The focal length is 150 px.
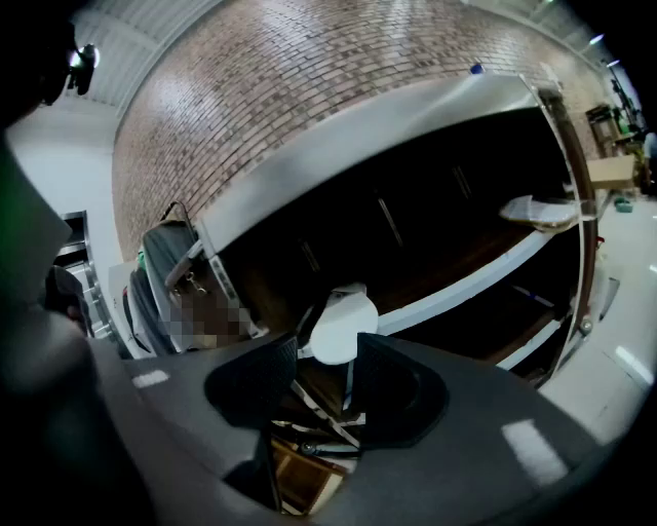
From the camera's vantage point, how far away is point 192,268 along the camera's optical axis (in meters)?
0.28

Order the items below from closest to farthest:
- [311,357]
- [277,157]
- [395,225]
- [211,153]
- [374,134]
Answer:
[374,134] < [277,157] < [311,357] < [395,225] < [211,153]

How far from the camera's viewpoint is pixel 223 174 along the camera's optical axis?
28.39 inches

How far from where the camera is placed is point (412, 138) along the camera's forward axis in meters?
0.15

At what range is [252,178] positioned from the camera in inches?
7.79

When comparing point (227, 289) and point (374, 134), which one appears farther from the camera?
point (227, 289)

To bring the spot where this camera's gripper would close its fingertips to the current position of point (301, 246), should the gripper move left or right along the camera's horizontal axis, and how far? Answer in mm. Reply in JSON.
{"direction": "left", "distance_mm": 115}

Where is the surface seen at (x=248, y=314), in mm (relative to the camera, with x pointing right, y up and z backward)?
(-143, -96, -251)

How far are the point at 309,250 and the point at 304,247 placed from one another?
1.03 inches

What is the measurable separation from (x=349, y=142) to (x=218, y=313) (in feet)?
1.37

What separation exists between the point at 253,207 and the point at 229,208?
47 millimetres

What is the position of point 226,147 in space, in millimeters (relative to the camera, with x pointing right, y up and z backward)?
(-594, 655, -681)

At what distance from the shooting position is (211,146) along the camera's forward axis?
692mm

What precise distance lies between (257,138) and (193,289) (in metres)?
0.79

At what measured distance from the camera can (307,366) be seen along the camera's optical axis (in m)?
0.28

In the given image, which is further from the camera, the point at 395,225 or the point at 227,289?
the point at 395,225

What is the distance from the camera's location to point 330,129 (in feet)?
0.55

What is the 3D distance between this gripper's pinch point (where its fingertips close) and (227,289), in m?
0.22

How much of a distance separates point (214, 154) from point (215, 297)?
94.0cm

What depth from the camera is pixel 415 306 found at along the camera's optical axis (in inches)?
8.99

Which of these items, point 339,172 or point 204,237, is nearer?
point 339,172

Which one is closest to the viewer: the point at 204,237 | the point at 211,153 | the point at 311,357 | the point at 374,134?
the point at 374,134

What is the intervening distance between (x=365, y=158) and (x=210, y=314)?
44.7cm

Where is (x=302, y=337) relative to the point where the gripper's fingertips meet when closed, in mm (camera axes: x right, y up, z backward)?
(-46, -97, -178)

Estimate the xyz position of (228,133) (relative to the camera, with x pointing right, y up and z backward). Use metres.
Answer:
(-0.588, 0.745, -0.657)

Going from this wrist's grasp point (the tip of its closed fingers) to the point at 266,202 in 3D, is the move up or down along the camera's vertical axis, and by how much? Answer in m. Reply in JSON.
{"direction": "up", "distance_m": 0.135}

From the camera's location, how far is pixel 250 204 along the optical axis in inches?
8.17
